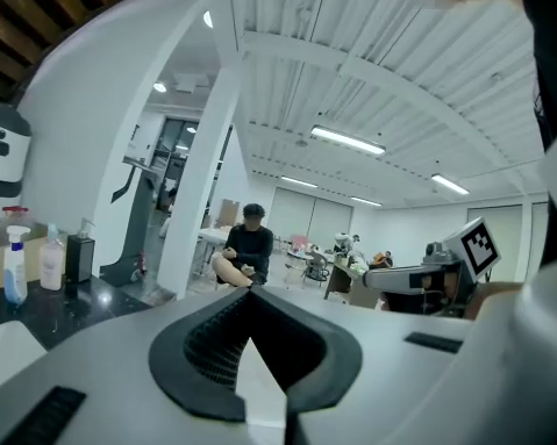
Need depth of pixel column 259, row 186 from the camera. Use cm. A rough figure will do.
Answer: About 523 cm.
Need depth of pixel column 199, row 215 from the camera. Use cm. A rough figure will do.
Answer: About 150 cm.
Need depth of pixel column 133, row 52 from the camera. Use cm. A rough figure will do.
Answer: About 51 cm.
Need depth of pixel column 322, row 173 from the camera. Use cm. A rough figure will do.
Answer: About 464 cm.
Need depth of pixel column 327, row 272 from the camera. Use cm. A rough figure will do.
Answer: About 475 cm.
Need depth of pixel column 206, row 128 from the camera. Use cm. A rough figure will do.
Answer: About 141 cm.
